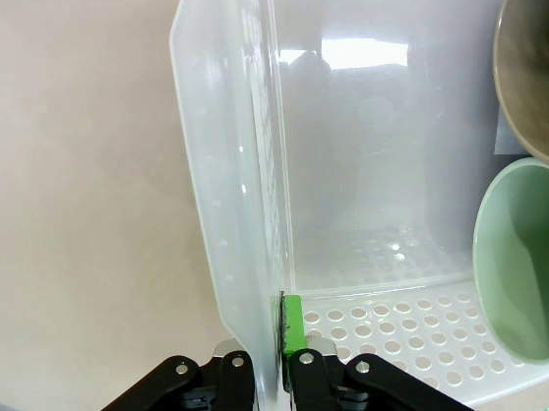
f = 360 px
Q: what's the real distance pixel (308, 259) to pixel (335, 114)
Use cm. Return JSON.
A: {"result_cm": 8.1}
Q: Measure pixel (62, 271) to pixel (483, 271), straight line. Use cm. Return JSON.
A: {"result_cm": 25.5}
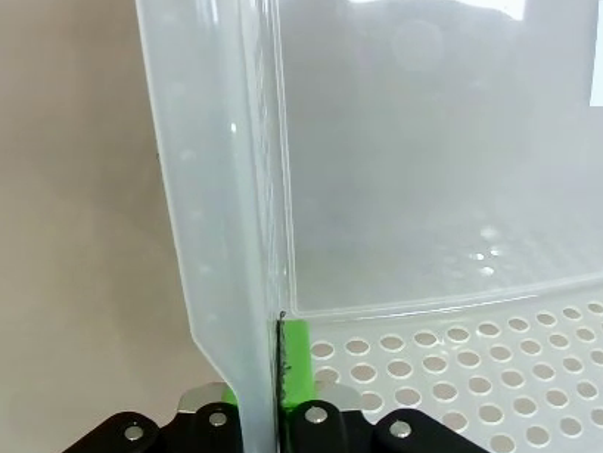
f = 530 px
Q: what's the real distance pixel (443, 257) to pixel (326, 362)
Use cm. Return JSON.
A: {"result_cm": 5.5}
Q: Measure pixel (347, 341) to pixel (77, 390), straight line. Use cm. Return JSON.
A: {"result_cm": 11.1}
